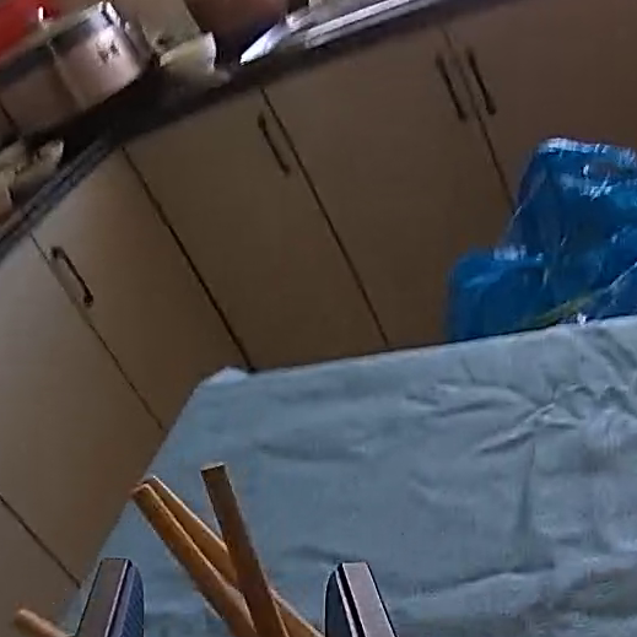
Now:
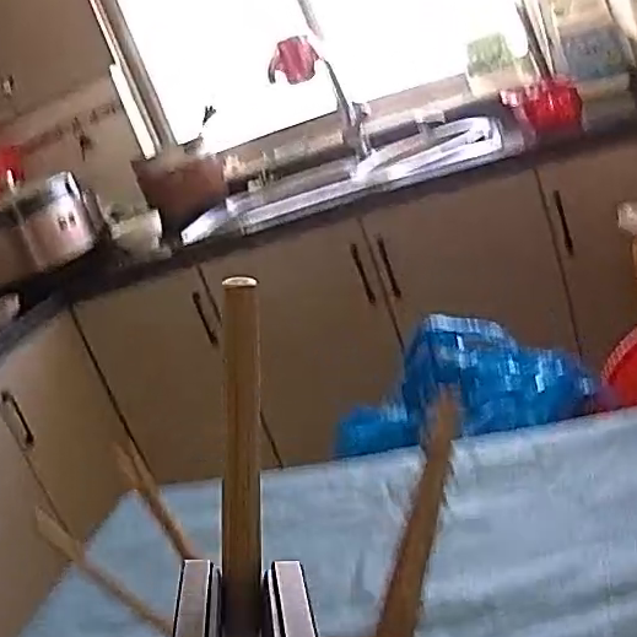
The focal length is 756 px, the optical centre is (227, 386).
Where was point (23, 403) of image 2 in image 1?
[78, 258]
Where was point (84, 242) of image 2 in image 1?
[129, 73]
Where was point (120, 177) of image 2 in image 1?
[165, 0]
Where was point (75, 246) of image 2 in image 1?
[120, 78]
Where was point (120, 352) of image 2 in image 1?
[183, 191]
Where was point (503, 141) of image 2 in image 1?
out of view
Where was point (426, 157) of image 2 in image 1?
out of view
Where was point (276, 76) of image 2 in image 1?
out of view
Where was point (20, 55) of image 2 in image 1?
out of view
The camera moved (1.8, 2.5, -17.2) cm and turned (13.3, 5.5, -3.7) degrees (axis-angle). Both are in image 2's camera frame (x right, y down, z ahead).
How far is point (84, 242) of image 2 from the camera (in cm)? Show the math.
Match in image 1: (129, 73)
Lens distortion: too large to triangulate
Estimated depth: about 178.0 cm
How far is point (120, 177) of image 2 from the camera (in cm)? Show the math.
Match in image 1: (165, 0)
Lens distortion: too large to triangulate
Estimated depth: about 215.8 cm
